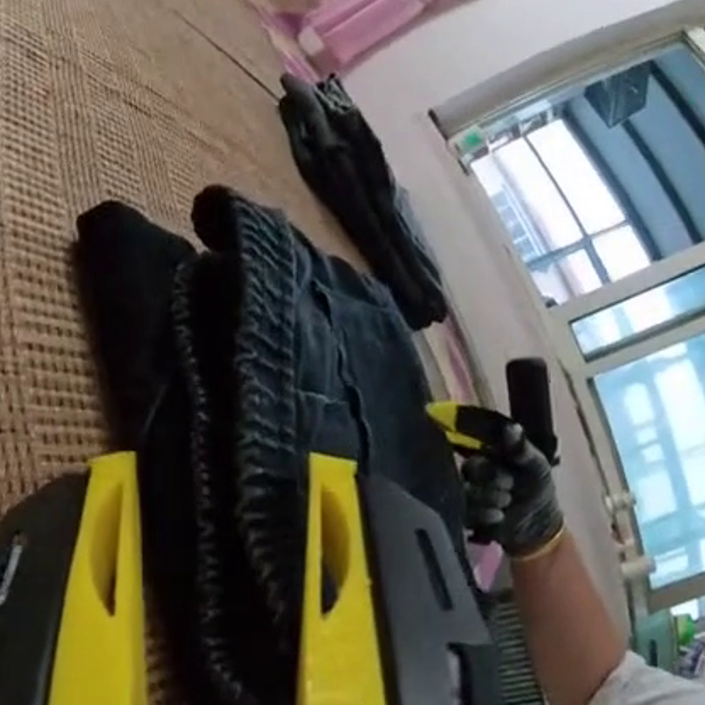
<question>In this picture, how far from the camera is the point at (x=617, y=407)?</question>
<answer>1.554 m</answer>
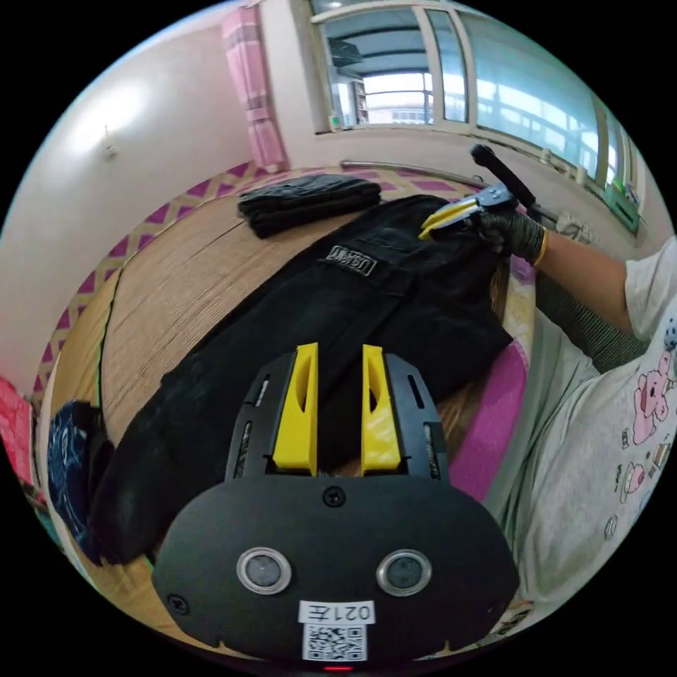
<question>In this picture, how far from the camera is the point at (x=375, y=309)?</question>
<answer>0.248 m</answer>
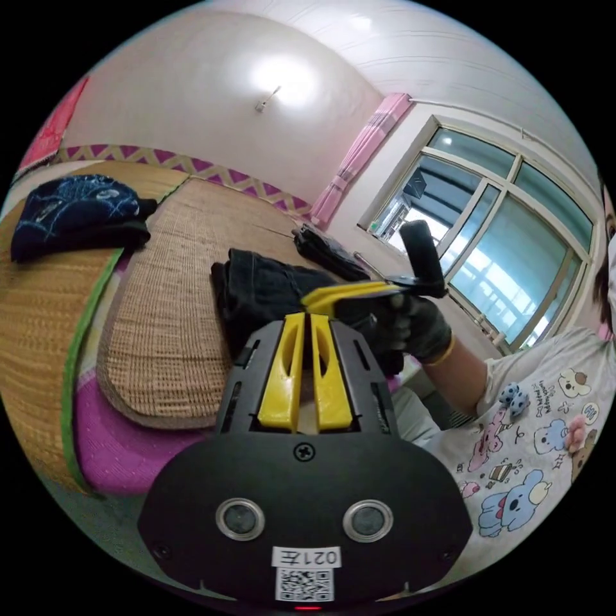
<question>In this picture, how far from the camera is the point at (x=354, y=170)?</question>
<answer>1.699 m</answer>
